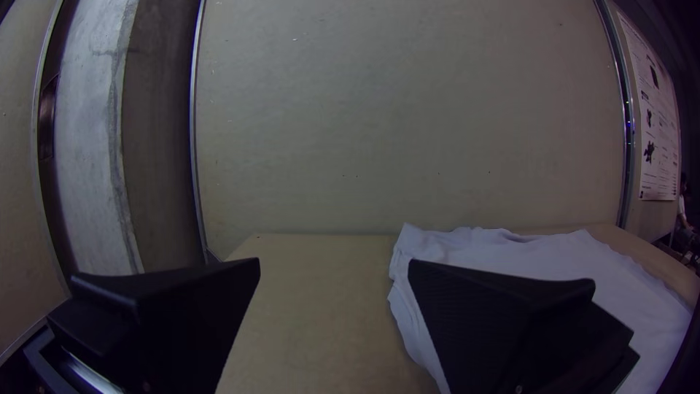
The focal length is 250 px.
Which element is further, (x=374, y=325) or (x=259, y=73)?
(x=259, y=73)

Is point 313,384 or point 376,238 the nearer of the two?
point 313,384

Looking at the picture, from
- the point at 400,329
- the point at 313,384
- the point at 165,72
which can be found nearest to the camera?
the point at 313,384

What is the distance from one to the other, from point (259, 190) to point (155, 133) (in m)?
0.301

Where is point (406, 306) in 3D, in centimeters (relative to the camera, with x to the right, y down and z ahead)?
(8.6, 12.7, 27.4)

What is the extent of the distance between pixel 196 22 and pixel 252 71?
26.4 centimetres

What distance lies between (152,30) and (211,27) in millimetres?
165

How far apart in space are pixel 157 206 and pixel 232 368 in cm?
47.3

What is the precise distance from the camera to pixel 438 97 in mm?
508

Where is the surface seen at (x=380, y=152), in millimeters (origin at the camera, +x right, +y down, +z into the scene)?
(104, -107, 548)

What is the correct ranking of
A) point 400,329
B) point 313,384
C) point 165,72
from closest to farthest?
point 313,384, point 400,329, point 165,72

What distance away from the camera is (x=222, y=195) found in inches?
23.54

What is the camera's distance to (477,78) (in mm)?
485

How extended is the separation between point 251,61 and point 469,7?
577 millimetres

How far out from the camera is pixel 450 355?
6.8 cm

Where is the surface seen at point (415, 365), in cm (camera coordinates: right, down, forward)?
(7.8, 15.9, 19.4)

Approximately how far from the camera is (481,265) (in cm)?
35.0

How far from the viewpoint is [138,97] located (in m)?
0.396

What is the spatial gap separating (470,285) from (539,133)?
0.699 metres

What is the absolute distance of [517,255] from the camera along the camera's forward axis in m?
0.360

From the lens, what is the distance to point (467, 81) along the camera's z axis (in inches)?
19.32

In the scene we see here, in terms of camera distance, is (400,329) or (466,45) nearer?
(400,329)

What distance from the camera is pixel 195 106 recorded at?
0.539 meters
